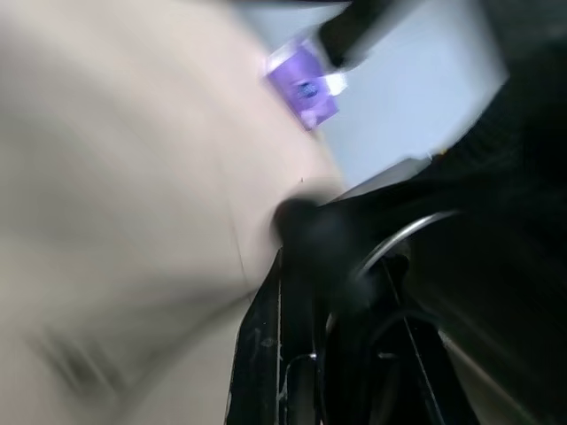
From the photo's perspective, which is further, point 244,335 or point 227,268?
point 227,268

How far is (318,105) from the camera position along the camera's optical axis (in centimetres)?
56.5

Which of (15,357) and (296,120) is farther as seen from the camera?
(296,120)

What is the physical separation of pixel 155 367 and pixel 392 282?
10.6cm

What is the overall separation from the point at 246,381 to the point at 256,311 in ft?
0.05

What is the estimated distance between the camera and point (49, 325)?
11.0cm

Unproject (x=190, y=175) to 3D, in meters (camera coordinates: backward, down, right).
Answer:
(-0.225, -0.024, -0.058)

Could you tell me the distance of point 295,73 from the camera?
53.3 centimetres

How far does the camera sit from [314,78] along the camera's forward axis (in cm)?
54.3

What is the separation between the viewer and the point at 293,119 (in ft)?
1.84

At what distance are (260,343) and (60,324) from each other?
0.09m

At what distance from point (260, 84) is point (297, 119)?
4.62 inches

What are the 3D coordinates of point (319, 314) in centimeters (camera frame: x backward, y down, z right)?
(-6.8, 2.0, 0.8)

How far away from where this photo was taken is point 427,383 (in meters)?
0.06

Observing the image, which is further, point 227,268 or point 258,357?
point 227,268

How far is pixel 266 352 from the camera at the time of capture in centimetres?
6.0

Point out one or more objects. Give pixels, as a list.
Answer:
- metal cup (404, 236)

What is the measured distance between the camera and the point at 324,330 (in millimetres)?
67
